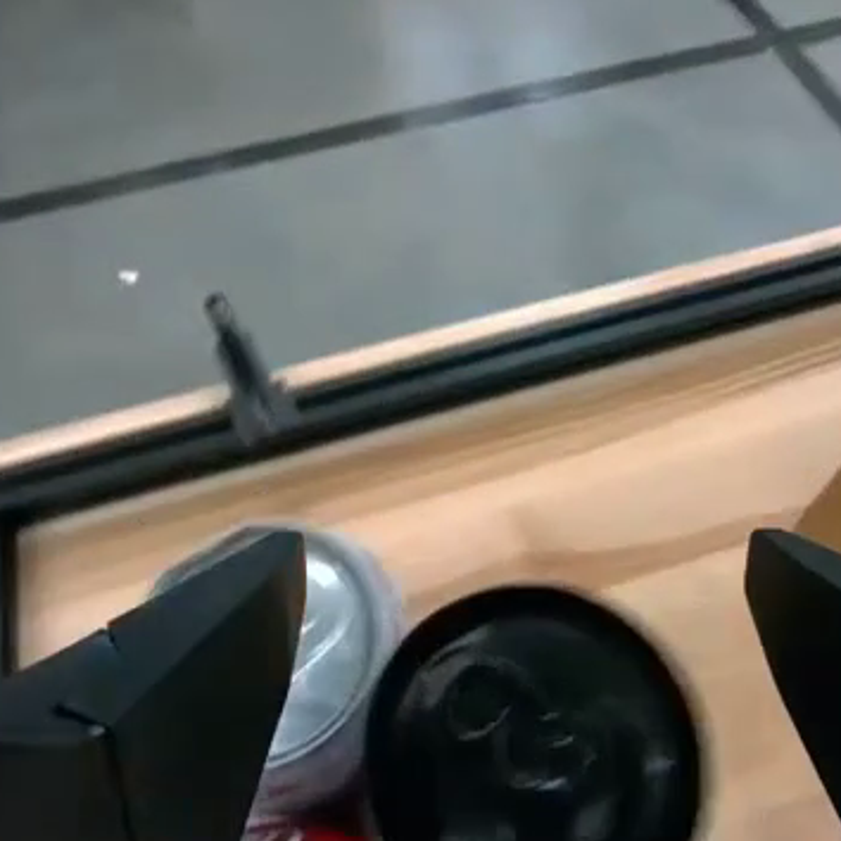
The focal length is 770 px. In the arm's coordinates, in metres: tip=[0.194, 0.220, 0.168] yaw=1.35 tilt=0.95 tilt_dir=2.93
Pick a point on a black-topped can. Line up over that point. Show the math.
Black-topped can: at (526, 728)
Spot straight below the gripper: (522, 655)
Offset right in the picture: about 0.000 m
Offset up in the picture: about -0.012 m
Picture right, in the arm's axes = (cos(yaw), sin(yaw)) = (cos(1.35), sin(1.35)) = (0.219, 0.976)
Picture up, in the arm's axes = (-sin(yaw), cos(yaw)) = (-0.976, 0.219)
Move = offset right * picture right + offset up * picture up = 0.000 * (0.219, 0.976) + (-0.012) * (-0.976, 0.219) = (0.012, -0.003) m
Target = tip + move = (0.194, 0.220) + (0.012, -0.003) = (0.206, 0.217) m
Distance to move = sqrt(0.012^2 + (-0.003)^2) = 0.012 m
Lined up already (within 0.02 m)? 0.012 < 0.02, so yes
